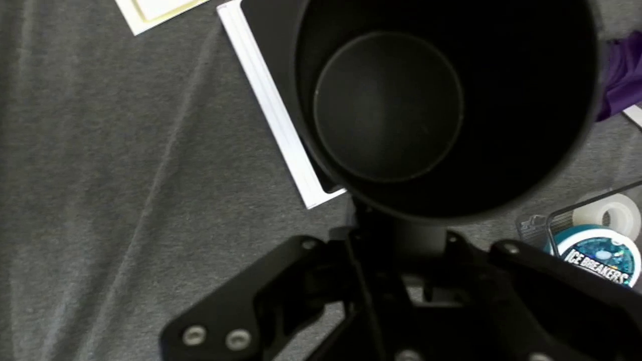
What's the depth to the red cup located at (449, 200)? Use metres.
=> no red cup in this image
Could you estimate how far the cup located at (390, 106) is from the camera? Use metres.
=> 0.166
Please compute the straight-line distance between pixel (195, 342) and pixel (87, 275). Use metres.
=> 0.299
